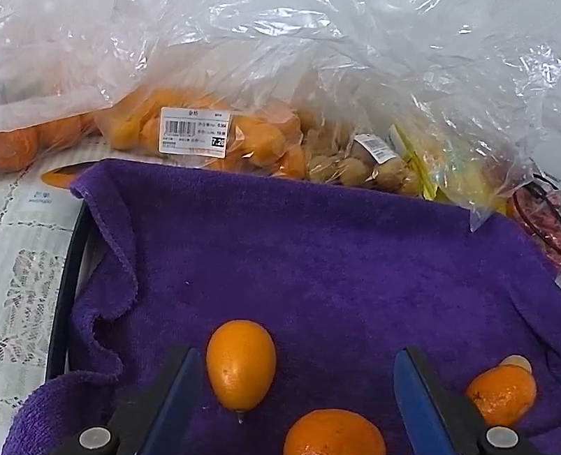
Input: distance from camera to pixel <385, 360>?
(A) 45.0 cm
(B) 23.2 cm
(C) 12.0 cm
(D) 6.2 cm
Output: (B) 23.2 cm
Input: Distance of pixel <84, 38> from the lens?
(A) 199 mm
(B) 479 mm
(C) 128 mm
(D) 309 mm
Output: (A) 199 mm
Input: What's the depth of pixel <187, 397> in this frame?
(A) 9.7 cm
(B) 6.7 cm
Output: (A) 9.7 cm
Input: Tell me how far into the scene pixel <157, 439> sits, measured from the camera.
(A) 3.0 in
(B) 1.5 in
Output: (A) 3.0 in
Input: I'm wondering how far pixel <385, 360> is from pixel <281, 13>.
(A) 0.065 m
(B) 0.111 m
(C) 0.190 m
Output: (C) 0.190 m
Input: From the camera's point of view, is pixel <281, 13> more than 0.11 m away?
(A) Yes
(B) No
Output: (A) Yes
